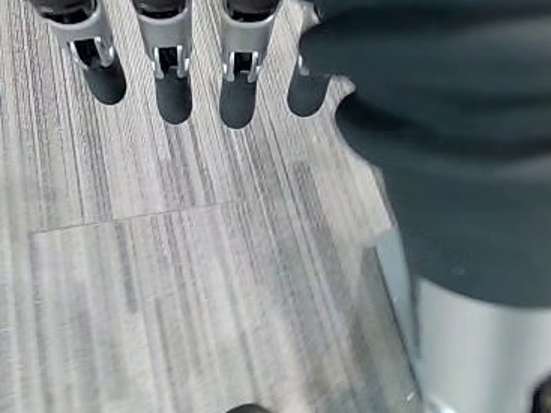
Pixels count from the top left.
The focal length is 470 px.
What's the z-distance of the point at column 325, row 152 from the camera, in millimeters? No need to be exact. Write numbers in words.

seven hundred fourteen millimetres

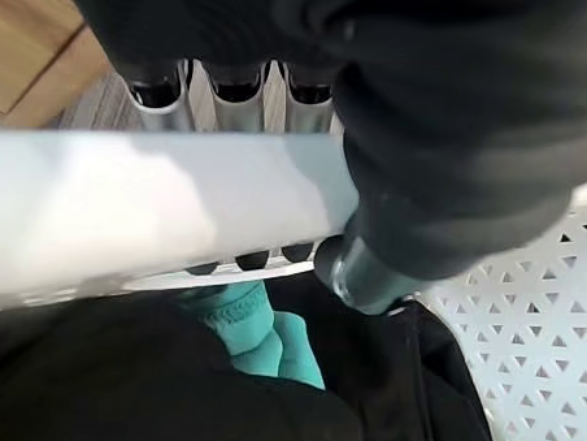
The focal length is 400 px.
What's the z-distance of the point at column 226, row 51 from the camera, in millimeters? No need to be exact. Write numbers in words.

seventy-two millimetres

